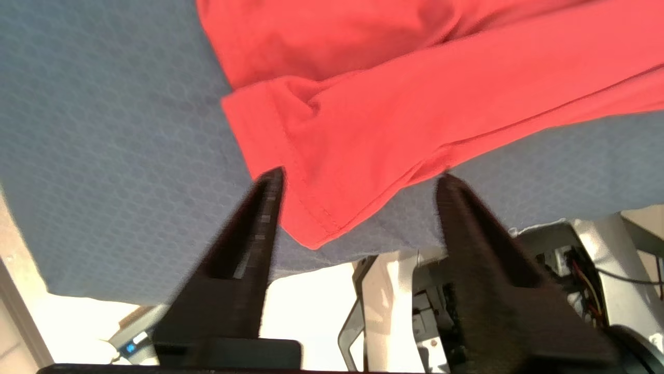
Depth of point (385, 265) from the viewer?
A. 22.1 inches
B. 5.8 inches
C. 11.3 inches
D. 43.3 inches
A.
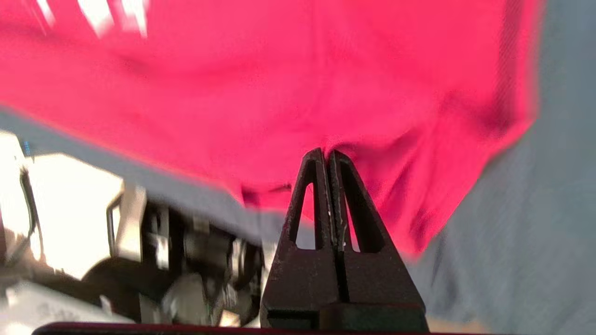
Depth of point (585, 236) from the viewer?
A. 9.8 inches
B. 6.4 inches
B.
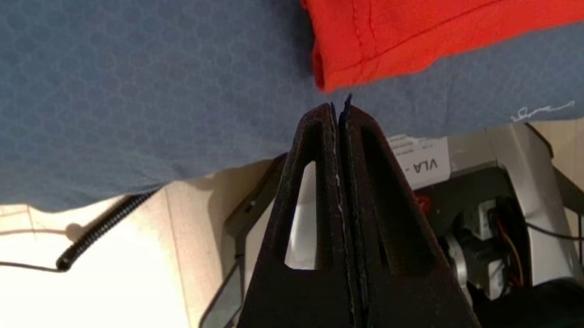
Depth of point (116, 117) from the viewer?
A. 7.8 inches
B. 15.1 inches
A.
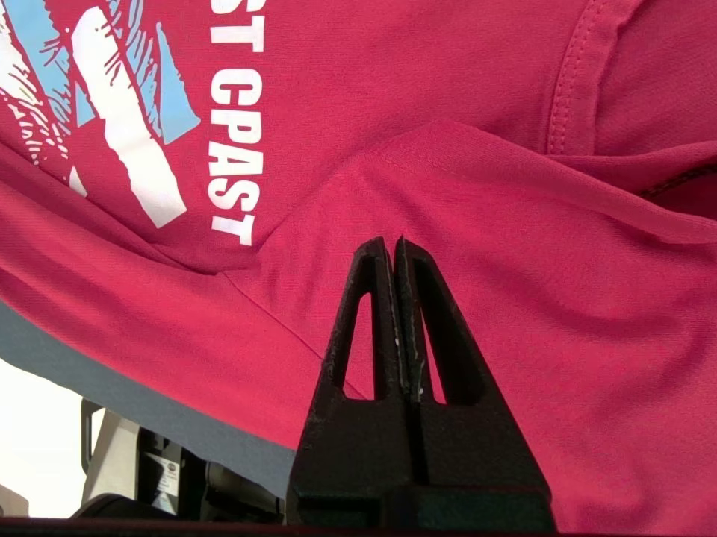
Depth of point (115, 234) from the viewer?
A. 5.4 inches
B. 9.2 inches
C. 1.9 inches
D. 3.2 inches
B.
